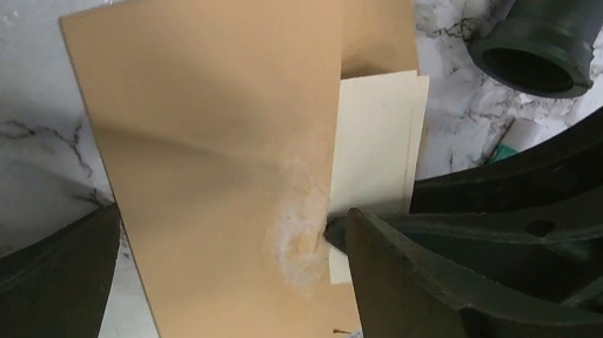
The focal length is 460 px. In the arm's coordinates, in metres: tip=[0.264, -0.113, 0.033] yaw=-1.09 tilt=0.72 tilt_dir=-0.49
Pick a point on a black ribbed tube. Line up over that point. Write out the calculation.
Black ribbed tube: pixel (537, 51)
Going straight down, the gripper lands at: (193, 186)
Offset right in the image ≈ 0.156 m
Offset up in the image ≈ 0.033 m
Image right, in the arm's axes = (cos(yaw), sin(yaw)) = (cos(-1.09), sin(-1.09)) = (0.462, -0.887)
Image up, in the arm's axes = (-sin(yaw), cos(yaw)) = (0.887, 0.462)
Move = offset right · image right + offset up · image up = 0.156 · (0.462, -0.887) + 0.033 · (0.887, 0.462) = (0.101, -0.123) m
Goal = tip + move = (0.264, -0.113) + (0.101, -0.123) = (0.365, -0.236) m
Distance to move = √(0.101² + (-0.123)²) = 0.159 m
Lined up before moving (within 0.02 m)? 0.159 ≥ 0.02, so no
